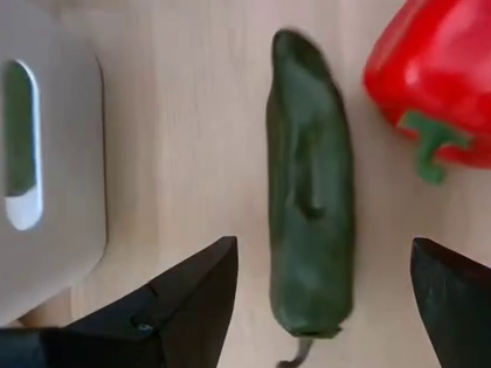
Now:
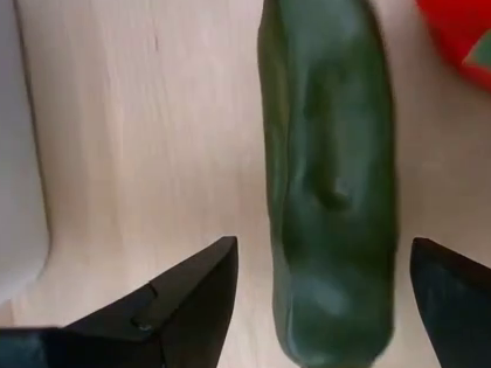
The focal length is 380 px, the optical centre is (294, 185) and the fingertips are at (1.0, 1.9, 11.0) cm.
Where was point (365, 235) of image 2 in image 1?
[334, 235]
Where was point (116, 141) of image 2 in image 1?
[161, 172]
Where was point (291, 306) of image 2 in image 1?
[282, 285]
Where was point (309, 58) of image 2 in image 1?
[298, 124]
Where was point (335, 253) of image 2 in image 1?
[313, 248]
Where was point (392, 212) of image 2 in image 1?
[352, 219]
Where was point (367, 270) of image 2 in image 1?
[335, 260]
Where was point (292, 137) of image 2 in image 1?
[287, 171]
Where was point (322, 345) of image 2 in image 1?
[302, 312]
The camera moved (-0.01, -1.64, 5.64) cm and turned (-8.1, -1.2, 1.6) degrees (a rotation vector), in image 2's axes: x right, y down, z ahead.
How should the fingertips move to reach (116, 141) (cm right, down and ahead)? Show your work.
Same point in image 1: (161, 172)
Lens distortion: small
Without the rotation = (161, 172) rotated by (8.1, 1.2, -1.6) degrees = (167, 122)
Shift in x = 167 - 116 = 51 px
Pixels from centre = 167 - 294 = -127 px
Depth = (focal length · move right - pixels from centre · move ahead) / shift = (380 · (-0.01) - (-127) · 5.64) / 51 = (-3.8 - (-716.28)) / 51 = 712.48 / 51 = 14.0 cm
Right of the camera = (x - centre x) · depth / focal length = (116 - 294) · 14.0 / 380 = -6.6 cm
Down from the camera = (y - centre y) · depth / focal length = (141 - 185) · 14.0 / 380 = -1.6 cm
Offset = (right, down, depth) - fingertips = (-6.6, -1.6, 14.0) - (1.0, 1.9, 11.0) = (-7.6, -3.5, 3.0) cm
Between the fingers? no
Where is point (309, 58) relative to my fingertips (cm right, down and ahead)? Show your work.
Same point in image 1: (298, 124)
Lens distortion: small
Without the rotation = (298, 124) rotated by (8.1, 1.2, -1.6) degrees = (304, 67)
Shift in y = 67 - 58 = 9 px, too small to triangulate
Estimated depth ≈ 9.0 cm
Right of the camera = (x - centre x) · depth / focal length = (309 - 294) · 9.0 / 380 = 0.4 cm
Down from the camera = (y - centre y) · depth / focal length = (58 - 185) · 9.0 / 380 = -3.0 cm
Offset = (right, down, depth) - fingertips = (0.4, -3.0, 9.0) - (1.0, 1.9, 11.0) = (-0.6, -4.9, -2.0) cm
Between the fingers? no
